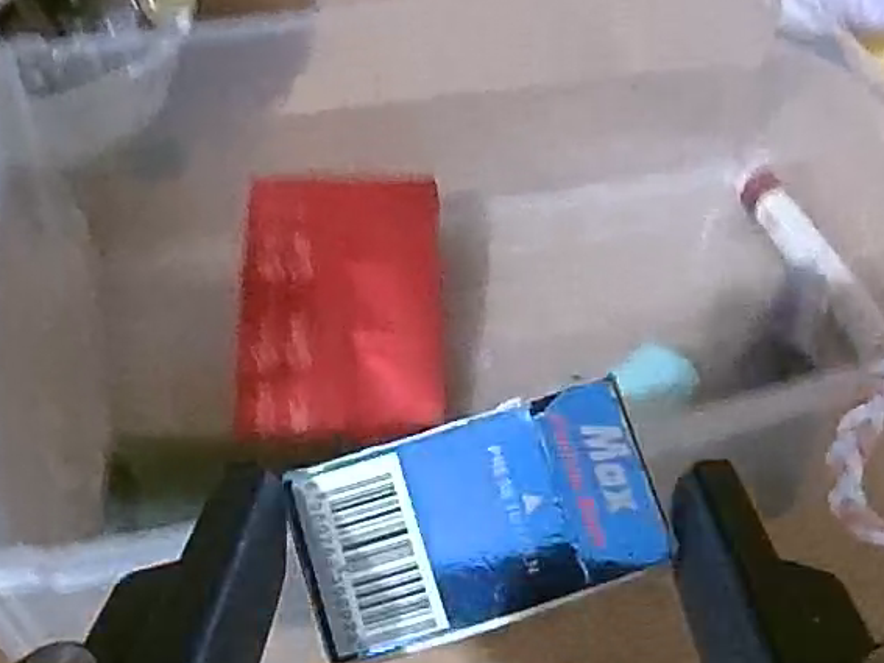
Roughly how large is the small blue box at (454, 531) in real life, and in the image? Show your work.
Real size: about 4.6 cm
Edges: (306, 578), (646, 471)
Size in pixels = sqrt((646 - 306)^2 + (578 - 471)^2) = 356 px
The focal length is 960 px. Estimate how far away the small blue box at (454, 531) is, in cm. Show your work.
Depth = focal length * real size / size in pixels = 960 * 4.6 / 356 = 12.4 cm
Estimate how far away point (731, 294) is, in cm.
30.2
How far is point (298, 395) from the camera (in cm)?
23.7
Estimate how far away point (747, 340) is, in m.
0.287
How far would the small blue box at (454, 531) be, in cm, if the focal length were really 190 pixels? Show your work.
Depth = focal length * real size / size in pixels = 190 * 4.6 / 356 = 2.5 cm
